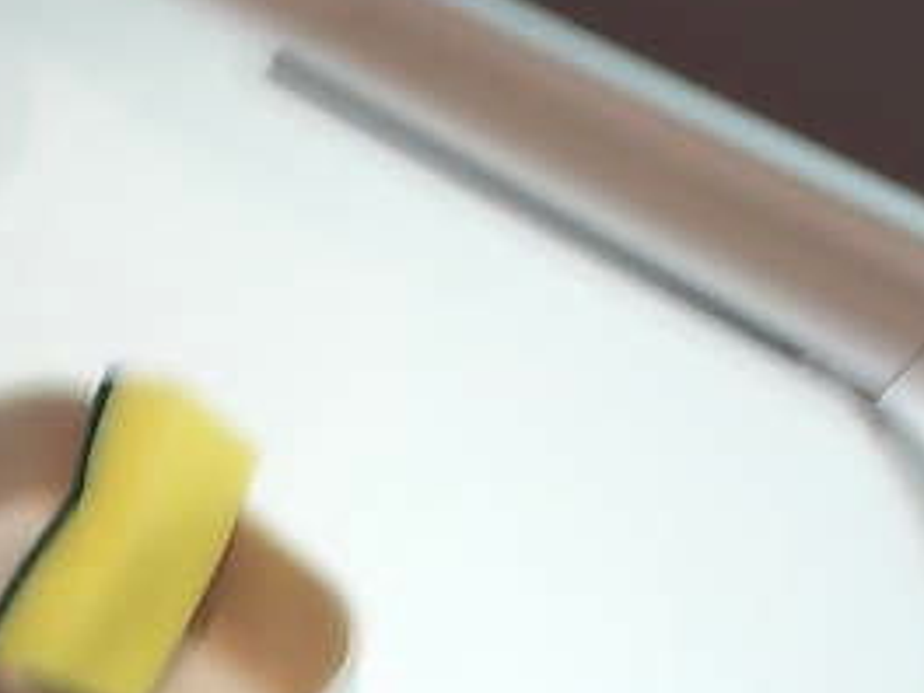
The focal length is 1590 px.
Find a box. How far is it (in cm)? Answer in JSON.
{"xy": [278, 670], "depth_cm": 55.8}
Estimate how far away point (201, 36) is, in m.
0.88
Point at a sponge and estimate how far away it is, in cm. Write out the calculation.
Location: (134, 540)
Edges: (49, 515), (207, 591)
Apparent size = √((207 − 49)² + (591 − 515)²) = 175 px
Real size ≈ 5.9 cm
Distance = focal length × real size / apparent size = 1590 × 5.9 / 175 = 53.6 cm
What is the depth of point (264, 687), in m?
0.56
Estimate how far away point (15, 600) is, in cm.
49.9
